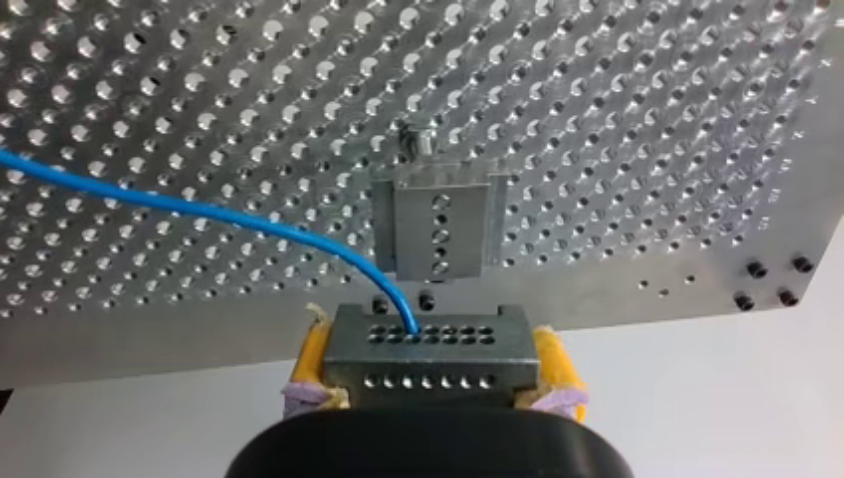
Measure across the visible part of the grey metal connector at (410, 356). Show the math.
Real span ≈ 4.1 cm
Edges: (323, 354), (536, 359)
Apparent span = sqrt((536 - 323)^2 + (359 - 354)^2) = 213 px
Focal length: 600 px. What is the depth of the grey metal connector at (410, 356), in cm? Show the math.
Depth = focal length * real span / apparent span = 600 * 4.1 / 213 = 11.5 cm
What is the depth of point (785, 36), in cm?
28.7
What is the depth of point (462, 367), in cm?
11.3
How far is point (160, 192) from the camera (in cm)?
31.3
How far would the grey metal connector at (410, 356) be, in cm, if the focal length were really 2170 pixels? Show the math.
Depth = focal length * real span / apparent span = 2170 * 4.1 / 213 = 41.8 cm
